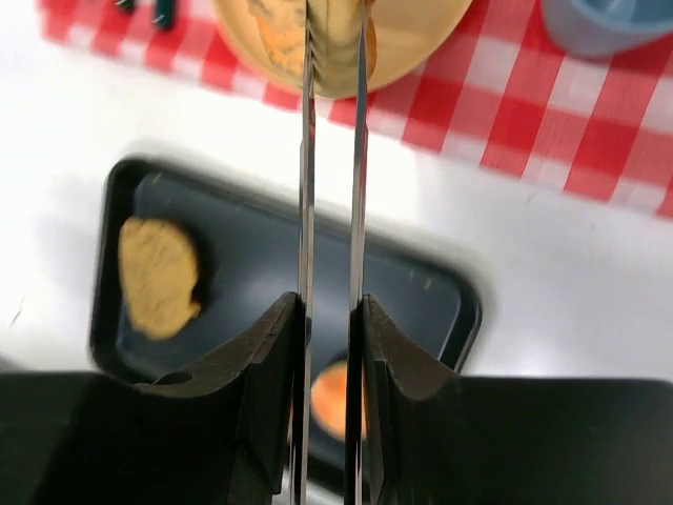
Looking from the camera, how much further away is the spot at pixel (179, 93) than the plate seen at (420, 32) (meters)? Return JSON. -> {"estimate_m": 0.084}
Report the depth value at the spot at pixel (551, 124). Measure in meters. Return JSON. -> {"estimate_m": 0.272}
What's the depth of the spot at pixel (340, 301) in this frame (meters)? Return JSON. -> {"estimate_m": 0.351}
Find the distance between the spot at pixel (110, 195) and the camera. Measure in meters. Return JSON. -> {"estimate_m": 0.371}
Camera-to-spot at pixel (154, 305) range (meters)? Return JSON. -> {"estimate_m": 0.379}
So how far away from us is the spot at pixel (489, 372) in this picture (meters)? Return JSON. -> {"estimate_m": 0.330}
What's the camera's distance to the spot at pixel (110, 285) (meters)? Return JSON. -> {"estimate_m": 0.406}
